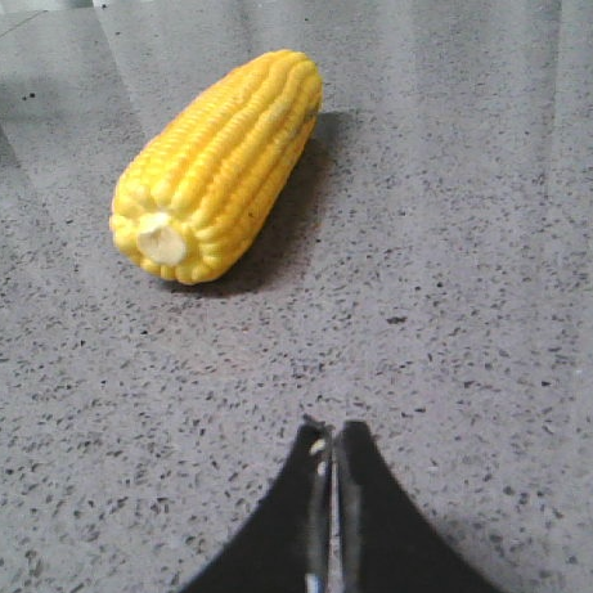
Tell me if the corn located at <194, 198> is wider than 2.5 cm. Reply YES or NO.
YES
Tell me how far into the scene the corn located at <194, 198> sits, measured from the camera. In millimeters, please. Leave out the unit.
203
